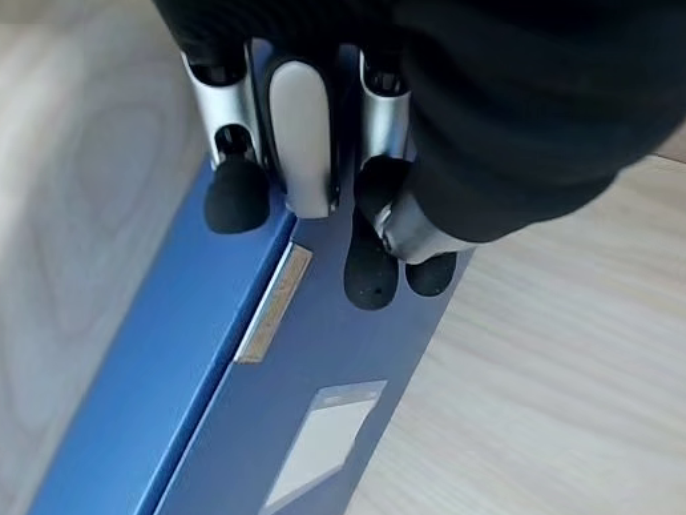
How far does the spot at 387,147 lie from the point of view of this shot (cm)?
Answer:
11.4 cm.
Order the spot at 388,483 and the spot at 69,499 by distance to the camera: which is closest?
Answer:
The spot at 69,499.
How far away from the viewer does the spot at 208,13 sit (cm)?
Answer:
7.8 cm.
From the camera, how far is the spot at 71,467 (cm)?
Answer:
12.8 cm.
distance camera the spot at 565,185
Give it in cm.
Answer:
6.4 cm.
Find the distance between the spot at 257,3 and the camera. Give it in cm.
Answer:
7.7 cm.
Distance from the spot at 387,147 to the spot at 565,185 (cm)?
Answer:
5.8 cm.
